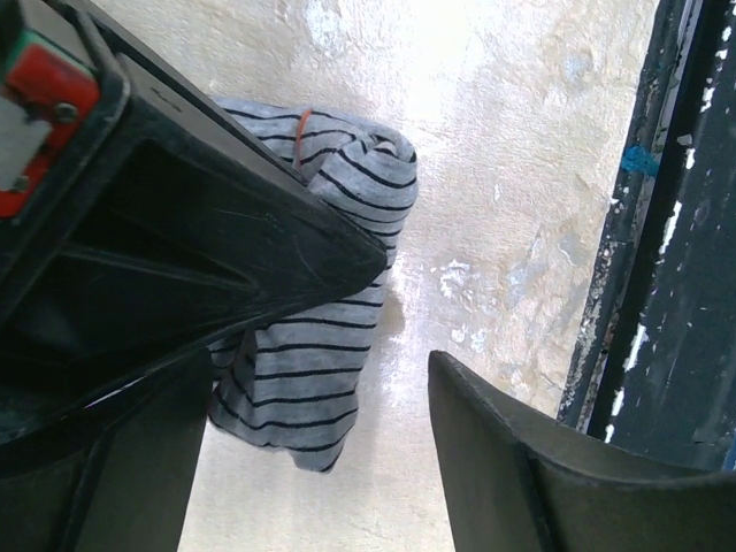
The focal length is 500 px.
Estimate depth: the grey striped underwear near [355, 184]. Roughly is fine.
Answer: around 117 millimeters
what is distance of the spot at [273, 173] to the camera
Roughly is fine.
Answer: around 97 millimeters
How big is the depth gap between the spot at [531, 56] and the spot at [152, 199]? Roughly is fine.
Answer: around 78 millimeters
What's the as-the-crow-flies distance from the grey striped underwear near [355, 184] to the spot at [273, 173]? Roughly is fine.
Answer: around 25 millimeters
